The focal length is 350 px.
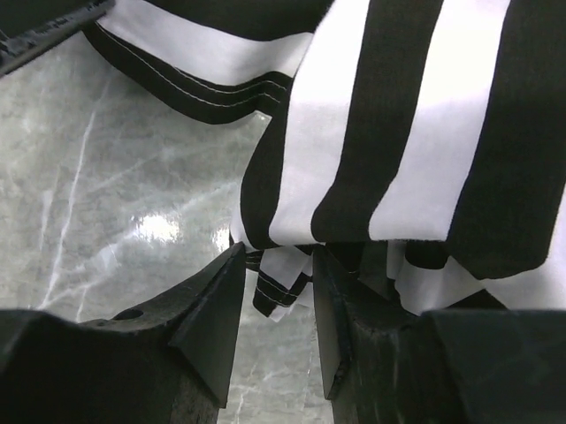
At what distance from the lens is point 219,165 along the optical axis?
165mm

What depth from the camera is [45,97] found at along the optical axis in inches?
6.68

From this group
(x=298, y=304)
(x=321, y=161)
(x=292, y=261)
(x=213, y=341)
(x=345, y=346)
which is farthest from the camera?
(x=298, y=304)

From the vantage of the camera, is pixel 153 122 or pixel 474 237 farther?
pixel 153 122

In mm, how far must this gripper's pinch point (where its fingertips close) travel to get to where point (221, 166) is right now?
51

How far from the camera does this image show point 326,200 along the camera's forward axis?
4.74 inches

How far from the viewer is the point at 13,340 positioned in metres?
0.032

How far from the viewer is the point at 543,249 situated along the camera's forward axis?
94 mm

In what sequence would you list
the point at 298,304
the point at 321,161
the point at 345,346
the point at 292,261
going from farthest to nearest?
the point at 298,304, the point at 292,261, the point at 321,161, the point at 345,346

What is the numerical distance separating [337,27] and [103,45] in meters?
0.110

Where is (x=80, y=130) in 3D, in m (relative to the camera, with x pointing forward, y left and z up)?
(0.171, 0.104, 0.040)

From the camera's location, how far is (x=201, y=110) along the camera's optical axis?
6.11 inches

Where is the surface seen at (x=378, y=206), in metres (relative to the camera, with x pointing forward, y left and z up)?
(0.111, -0.028, 0.001)

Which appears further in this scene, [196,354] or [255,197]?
[255,197]

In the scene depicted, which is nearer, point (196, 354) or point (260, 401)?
point (196, 354)

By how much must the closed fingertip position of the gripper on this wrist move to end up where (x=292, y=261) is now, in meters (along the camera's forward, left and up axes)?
(0.004, -0.006, -0.004)

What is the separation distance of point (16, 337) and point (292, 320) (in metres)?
0.153

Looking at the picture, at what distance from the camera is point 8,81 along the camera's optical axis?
0.171m

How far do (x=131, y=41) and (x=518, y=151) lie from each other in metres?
0.153

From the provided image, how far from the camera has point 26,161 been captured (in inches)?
7.00

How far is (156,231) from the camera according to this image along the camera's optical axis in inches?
6.92

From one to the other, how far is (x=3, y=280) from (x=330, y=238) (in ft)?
0.632

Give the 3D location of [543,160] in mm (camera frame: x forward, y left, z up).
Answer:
(92, -68, 13)

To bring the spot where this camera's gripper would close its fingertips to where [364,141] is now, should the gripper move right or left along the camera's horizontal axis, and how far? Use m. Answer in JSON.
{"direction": "right", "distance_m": 0.029}

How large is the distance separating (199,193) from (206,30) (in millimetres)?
72

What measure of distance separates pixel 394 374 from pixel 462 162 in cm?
7.4

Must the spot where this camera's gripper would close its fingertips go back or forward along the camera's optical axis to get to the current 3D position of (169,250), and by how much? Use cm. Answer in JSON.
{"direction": "forward", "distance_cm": 2.8}
